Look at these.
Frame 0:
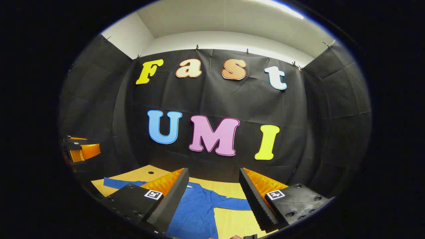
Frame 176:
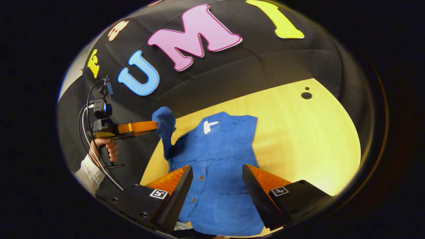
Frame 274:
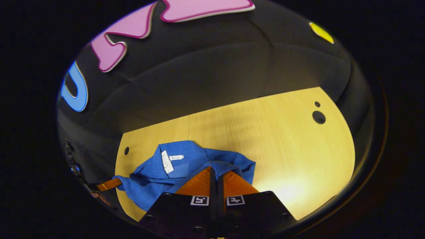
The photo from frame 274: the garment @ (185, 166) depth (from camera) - 27.0 cm.
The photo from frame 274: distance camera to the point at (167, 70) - 19.6 cm.
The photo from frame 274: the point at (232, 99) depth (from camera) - 32.7 cm.
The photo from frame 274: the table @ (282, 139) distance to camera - 23.2 cm.
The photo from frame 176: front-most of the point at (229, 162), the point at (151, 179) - The point at (229, 162).
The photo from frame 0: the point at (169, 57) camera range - 83.6 cm.
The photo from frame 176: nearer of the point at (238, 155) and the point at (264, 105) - The point at (238, 155).
